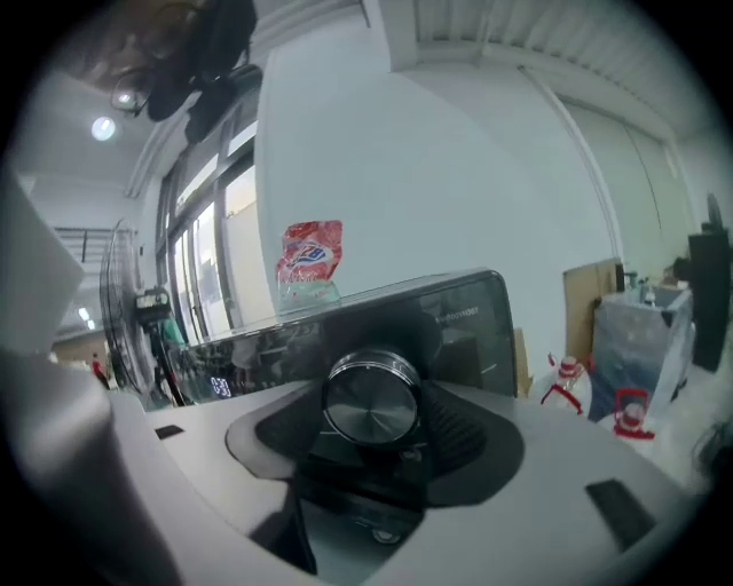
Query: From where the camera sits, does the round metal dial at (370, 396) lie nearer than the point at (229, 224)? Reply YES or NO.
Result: YES
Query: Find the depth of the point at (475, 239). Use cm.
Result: 78.5 cm.
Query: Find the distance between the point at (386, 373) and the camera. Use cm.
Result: 9.2 cm.
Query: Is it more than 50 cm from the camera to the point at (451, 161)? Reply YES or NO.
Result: YES
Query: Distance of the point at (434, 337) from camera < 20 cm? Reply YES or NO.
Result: YES
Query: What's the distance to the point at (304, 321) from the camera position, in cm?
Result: Its depth is about 12.2 cm.
